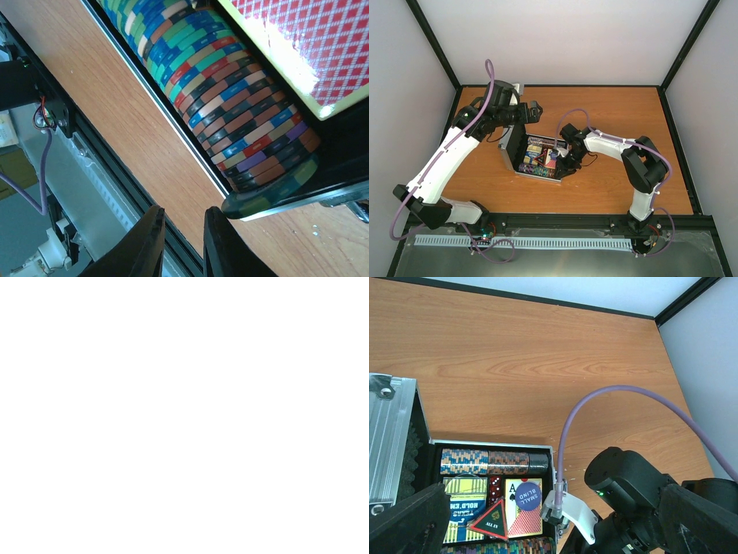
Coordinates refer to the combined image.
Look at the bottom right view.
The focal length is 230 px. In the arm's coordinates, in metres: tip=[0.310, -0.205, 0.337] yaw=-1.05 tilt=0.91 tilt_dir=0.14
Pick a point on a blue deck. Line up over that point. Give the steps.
Blue deck: at (464, 505)
Where the gripper would land: (473, 505)
Offset right in the picture ≈ -0.014 m
Offset up in the picture ≈ 0.000 m
Picture right, in the arm's axes = (cos(yaw), sin(yaw)) = (cos(-1.05), sin(-1.05)) = (0.498, -0.867)
Picture up, in the arm's axes = (-sin(yaw), cos(yaw)) = (0.867, 0.498)
Move = offset right × picture right + offset up × picture up = -0.014 × (0.498, -0.867) + 0.000 × (0.867, 0.498) = (-0.007, 0.012) m
Goal = tip + move = (0.310, -0.205) + (-0.007, 0.012) = (0.303, -0.193) m
Distance to move = √((-0.007)² + 0.012²) = 0.014 m
Lined up already (within 0.02 m)? 0.014 < 0.02, so yes
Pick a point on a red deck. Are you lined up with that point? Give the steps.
Red deck: at (520, 522)
Where the gripper would land: (473, 505)
Offset right in the picture ≈ 0.076 m
Offset up in the picture ≈ -0.026 m
Picture right, in the arm's axes = (cos(yaw), sin(yaw)) = (cos(-1.05), sin(-1.05)) = (0.498, -0.867)
Picture up, in the arm's axes = (-sin(yaw), cos(yaw)) = (0.867, 0.498)
Move = offset right × picture right + offset up × picture up = 0.076 × (0.498, -0.867) + (-0.026) × (0.867, 0.498) = (0.015, -0.079) m
Goal = tip + move = (0.310, -0.205) + (0.015, -0.079) = (0.325, -0.284) m
Distance to move = √(0.015² + (-0.079)²) = 0.080 m
Lined up (within 0.02 m)? 0.080 ≥ 0.02, so no
